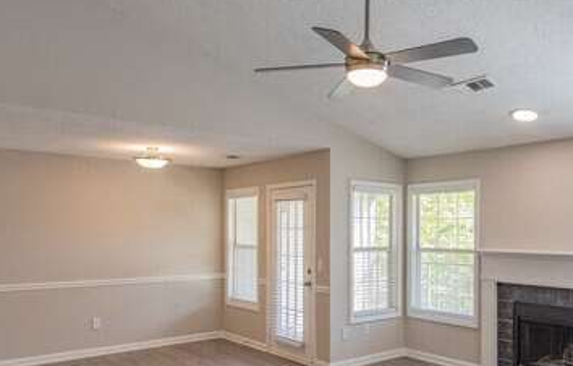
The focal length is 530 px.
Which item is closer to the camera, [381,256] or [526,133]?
[526,133]

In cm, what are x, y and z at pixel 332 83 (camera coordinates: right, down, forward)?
(43, -89, 491)

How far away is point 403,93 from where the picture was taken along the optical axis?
476 cm

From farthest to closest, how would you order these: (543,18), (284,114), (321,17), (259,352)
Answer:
1. (259,352)
2. (284,114)
3. (321,17)
4. (543,18)

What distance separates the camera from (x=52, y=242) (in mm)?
6471

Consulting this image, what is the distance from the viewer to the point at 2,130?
5.16 m

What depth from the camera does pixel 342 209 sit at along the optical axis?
5.91 metres

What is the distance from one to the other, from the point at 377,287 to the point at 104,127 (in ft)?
11.2

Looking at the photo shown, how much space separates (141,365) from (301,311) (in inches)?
74.5

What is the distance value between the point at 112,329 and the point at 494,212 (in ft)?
15.7

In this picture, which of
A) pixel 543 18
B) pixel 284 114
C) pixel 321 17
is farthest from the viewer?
pixel 284 114

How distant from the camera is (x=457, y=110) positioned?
15.9 feet

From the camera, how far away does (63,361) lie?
628 cm

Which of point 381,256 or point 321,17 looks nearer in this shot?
point 321,17

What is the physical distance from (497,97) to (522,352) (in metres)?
2.62

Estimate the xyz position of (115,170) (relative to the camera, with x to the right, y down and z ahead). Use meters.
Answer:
(-2.11, -0.13, 6.98)

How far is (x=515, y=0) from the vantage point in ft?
10.4

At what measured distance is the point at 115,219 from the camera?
694 cm

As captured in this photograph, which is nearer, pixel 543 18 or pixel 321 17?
pixel 543 18

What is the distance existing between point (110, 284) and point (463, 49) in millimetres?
5556

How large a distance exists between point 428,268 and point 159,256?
3507mm

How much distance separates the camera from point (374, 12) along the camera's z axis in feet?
11.8

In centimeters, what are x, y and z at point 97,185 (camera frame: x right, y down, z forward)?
(-228, 5, 685)
